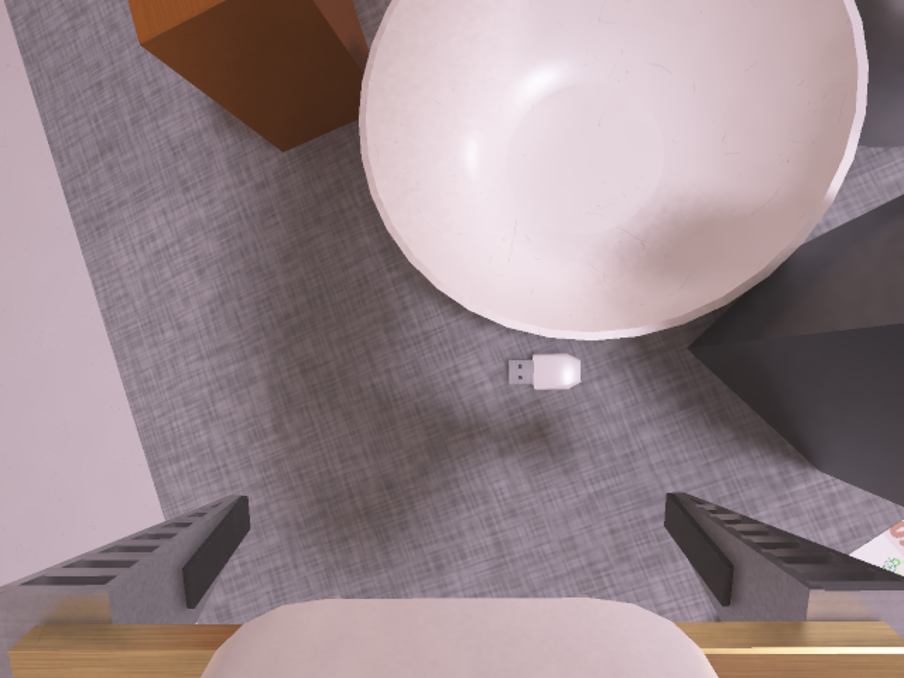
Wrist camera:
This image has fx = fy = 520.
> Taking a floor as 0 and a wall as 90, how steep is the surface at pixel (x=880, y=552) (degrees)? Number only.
0
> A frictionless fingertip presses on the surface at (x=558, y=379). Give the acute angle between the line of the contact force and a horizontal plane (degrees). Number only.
88
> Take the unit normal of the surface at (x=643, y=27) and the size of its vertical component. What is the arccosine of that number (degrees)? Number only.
43
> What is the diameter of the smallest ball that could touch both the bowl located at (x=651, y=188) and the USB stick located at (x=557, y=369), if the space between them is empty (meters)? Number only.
0.029
